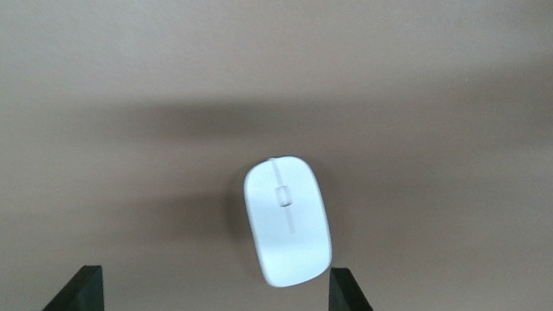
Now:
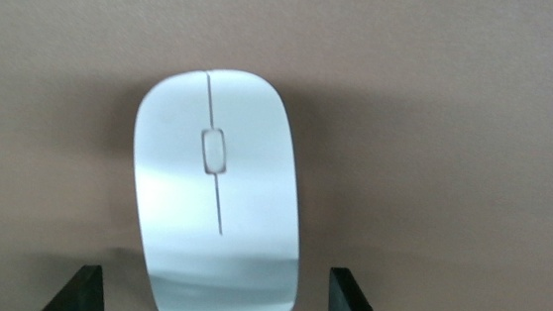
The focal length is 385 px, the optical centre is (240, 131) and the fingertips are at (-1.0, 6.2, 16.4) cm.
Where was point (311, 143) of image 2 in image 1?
[327, 184]
